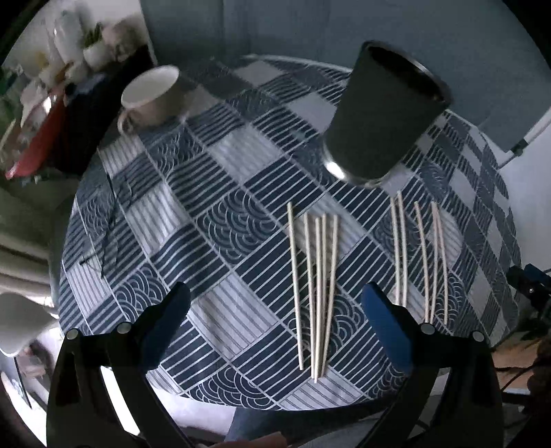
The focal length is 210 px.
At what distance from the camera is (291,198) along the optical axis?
10.16 inches

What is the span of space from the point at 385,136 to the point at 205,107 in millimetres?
275

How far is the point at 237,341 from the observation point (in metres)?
0.202

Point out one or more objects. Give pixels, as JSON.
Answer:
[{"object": "mug", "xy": [152, 95]}]

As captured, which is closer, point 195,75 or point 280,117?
point 280,117

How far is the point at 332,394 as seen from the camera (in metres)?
0.185

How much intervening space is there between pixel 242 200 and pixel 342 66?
0.394 meters

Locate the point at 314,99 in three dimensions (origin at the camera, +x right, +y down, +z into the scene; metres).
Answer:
(0.071, -0.221, 0.323)

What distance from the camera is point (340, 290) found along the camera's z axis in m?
0.228

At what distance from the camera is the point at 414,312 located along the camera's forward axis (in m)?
0.221

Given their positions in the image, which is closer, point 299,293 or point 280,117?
point 299,293

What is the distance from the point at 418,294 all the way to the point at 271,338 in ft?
0.668

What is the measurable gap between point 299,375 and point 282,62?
0.542 metres

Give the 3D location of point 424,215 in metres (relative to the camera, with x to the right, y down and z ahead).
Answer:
(0.229, -0.014, 0.266)

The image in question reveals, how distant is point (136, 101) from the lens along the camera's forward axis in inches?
9.34

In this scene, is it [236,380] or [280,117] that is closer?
[236,380]

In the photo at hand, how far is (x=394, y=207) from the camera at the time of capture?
0.263 m

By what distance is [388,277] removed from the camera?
0.771ft
